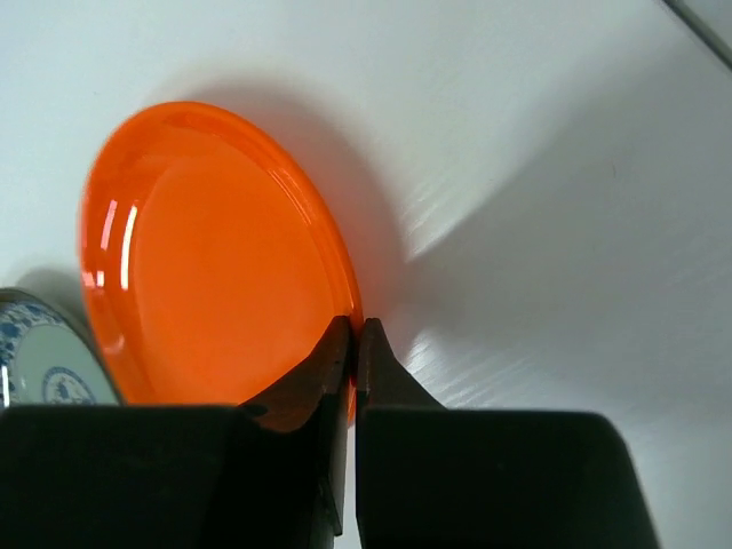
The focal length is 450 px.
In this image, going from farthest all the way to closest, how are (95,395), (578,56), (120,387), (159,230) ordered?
(95,395)
(120,387)
(159,230)
(578,56)

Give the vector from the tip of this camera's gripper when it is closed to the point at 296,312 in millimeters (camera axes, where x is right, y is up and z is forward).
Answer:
(-24, 4, 19)

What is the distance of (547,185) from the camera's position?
0.131 meters

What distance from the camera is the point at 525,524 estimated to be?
1.12 inches

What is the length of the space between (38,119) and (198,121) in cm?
11.7

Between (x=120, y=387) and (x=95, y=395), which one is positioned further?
(x=95, y=395)

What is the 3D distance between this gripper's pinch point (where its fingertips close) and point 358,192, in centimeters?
4.7

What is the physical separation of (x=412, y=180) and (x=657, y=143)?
0.228ft

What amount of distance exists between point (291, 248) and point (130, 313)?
102mm

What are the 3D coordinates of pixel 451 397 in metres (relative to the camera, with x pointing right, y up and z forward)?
(0.027, -0.045, 0.159)

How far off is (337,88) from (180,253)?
0.096 metres

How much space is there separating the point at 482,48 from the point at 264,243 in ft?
0.322

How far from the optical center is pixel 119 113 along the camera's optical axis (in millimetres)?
195

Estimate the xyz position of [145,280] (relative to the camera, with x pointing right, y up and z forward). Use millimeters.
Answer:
(-105, -4, 203)

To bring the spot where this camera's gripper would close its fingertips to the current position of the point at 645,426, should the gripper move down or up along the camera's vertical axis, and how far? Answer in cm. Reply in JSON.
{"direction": "down", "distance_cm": 2.8}

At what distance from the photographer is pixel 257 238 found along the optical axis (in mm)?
169

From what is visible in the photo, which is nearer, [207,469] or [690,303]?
[207,469]

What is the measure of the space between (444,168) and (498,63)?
0.110 ft

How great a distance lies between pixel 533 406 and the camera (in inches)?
5.79

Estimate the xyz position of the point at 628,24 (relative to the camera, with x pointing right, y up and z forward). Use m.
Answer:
(0.066, 0.064, 0.115)

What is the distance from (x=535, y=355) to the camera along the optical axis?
143 millimetres

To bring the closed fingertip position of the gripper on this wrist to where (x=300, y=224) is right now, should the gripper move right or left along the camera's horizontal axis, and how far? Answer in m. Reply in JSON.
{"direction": "left", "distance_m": 0.021}

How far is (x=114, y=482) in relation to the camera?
0.099 feet

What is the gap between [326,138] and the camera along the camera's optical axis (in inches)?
6.16

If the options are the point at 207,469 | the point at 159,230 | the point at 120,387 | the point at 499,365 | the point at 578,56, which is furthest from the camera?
the point at 120,387

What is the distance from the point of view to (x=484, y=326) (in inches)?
5.83
